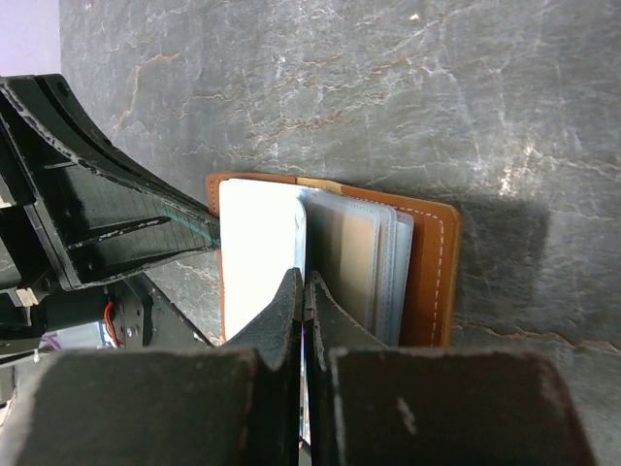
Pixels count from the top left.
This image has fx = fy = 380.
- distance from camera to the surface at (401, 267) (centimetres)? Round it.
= 12
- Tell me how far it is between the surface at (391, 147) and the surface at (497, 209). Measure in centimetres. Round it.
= 4
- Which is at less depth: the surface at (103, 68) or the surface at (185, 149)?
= surface at (185, 149)
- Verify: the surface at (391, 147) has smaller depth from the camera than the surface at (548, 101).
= No.
